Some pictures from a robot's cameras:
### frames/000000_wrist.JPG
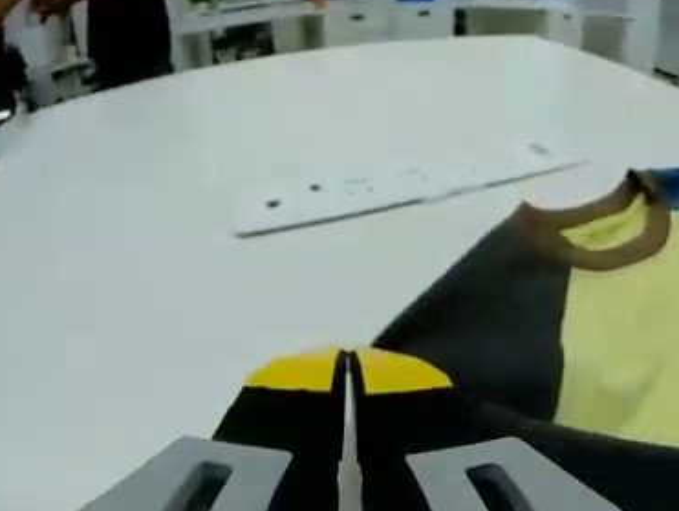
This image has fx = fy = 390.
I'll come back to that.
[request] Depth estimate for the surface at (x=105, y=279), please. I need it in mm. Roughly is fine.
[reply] 224
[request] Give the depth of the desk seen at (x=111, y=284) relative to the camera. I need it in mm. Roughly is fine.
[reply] 219
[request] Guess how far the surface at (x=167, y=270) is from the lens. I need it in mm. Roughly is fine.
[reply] 229
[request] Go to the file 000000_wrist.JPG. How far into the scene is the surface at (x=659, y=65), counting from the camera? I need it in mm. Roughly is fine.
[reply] 2830
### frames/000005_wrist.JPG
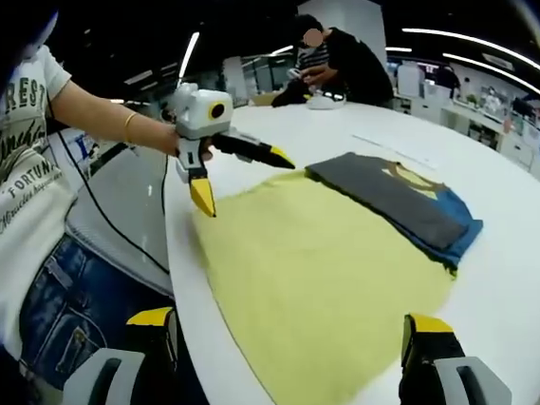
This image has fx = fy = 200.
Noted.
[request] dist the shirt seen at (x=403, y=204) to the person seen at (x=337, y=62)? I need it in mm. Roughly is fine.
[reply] 1134
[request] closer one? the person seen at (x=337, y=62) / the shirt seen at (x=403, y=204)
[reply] shirt
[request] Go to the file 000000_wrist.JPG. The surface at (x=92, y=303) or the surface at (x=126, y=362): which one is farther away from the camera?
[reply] surface at (x=92, y=303)
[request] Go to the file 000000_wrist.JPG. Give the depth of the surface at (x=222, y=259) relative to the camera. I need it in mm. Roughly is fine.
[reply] 235
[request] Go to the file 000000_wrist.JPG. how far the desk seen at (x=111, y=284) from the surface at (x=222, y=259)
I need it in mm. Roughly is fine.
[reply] 78
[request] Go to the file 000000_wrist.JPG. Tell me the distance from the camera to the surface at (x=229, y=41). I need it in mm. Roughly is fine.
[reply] 3654
